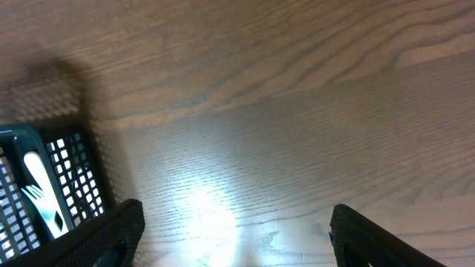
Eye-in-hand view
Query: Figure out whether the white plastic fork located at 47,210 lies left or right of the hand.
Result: My answer: left.
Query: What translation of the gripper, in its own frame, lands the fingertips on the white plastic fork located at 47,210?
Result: It's 25.8 cm left, 16.0 cm down and 17.8 cm forward.
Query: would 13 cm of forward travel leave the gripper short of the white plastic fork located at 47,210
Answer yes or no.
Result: Yes.
